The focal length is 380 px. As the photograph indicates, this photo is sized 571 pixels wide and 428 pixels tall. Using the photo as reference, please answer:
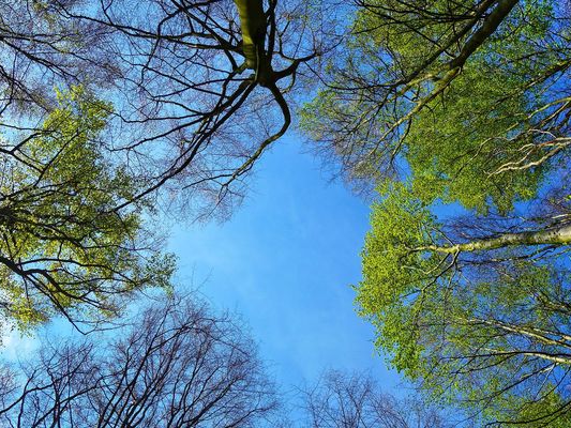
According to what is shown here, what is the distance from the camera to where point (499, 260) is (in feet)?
24.7

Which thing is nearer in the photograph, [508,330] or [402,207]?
[508,330]

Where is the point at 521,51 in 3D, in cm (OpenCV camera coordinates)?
(506, -349, 800)

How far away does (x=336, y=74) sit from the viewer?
24.7ft

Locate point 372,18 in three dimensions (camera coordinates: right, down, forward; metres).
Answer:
(1.70, -3.82, 7.36)

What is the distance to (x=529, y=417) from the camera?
777cm

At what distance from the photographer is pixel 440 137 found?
9.56 m

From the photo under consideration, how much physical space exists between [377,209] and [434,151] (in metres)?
2.19

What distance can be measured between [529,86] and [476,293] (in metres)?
4.82

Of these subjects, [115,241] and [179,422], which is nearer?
[179,422]

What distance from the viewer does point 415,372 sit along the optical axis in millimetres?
8377

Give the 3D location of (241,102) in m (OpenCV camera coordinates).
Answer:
(-0.51, -1.31, 4.47)

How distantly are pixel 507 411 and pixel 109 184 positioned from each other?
30.7 ft

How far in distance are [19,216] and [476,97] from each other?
31.5 ft

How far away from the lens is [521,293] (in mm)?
8489

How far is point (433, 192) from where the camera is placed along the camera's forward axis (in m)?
10.5

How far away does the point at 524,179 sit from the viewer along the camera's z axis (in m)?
9.61

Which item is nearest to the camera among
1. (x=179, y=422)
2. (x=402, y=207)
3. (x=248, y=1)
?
(x=248, y=1)

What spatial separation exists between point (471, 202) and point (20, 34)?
35.5 feet

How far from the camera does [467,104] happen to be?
889cm

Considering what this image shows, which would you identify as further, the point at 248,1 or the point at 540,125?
the point at 540,125

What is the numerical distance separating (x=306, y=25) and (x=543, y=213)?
600 cm

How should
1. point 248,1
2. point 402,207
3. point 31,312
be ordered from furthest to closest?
point 402,207 > point 31,312 > point 248,1
